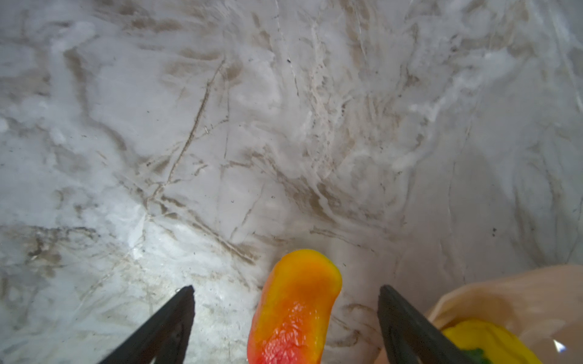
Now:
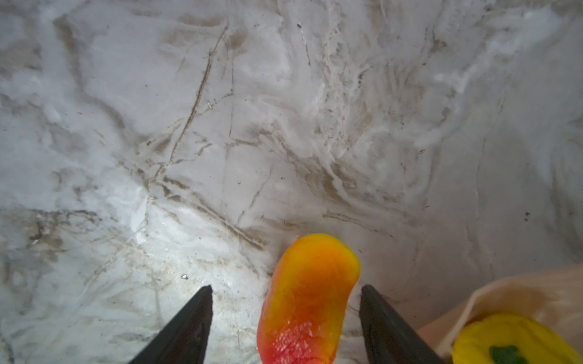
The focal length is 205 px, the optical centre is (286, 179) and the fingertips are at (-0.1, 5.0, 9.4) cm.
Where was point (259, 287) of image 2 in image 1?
[250, 300]
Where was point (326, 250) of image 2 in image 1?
[312, 264]
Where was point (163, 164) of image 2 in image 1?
[161, 183]
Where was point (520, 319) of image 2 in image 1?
[487, 324]
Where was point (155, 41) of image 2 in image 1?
[158, 72]
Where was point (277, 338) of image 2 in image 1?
[266, 348]
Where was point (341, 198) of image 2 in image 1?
[326, 216]
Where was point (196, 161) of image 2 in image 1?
[193, 181]
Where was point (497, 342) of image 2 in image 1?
[466, 345]
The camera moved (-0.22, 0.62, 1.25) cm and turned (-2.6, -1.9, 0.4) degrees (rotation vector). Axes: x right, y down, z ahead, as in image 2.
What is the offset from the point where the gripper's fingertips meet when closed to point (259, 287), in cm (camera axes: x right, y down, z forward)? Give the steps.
Match in image 1: (250, 300)
Lens distortion: small
With the camera's turn undone = (250, 300) rotated by (2.6, 1.9, -0.4) degrees = (259, 287)
Disparity in x = 259 - 259 = 0 px, too small to triangulate
Depth by eye: about 14.0 cm
Right of the camera: about -1.8 cm
Down from the camera: about 6.9 cm
Offset = (right, down, depth) - fingertips = (-1.8, 6.9, 14.0) - (-0.1, 5.0, 9.4) = (-1.7, 1.9, 4.6) cm
Between the fingers? no
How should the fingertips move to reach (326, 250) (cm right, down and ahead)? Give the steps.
Match in image 1: (312, 264)
Lens distortion: small
With the camera's turn undone = (312, 264) rotated by (2.6, 1.9, -0.4) degrees = (319, 253)
Disparity in x = 319 - 326 = -7 px, too small to triangulate
Depth by eye: about 10.7 cm
Right of the camera: about 2.1 cm
Down from the camera: about 3.5 cm
Offset = (right, down, depth) - fingertips = (2.1, 3.5, 10.7) - (-0.1, 5.0, 9.4) = (2.2, -1.5, 1.3) cm
Between the fingers? no
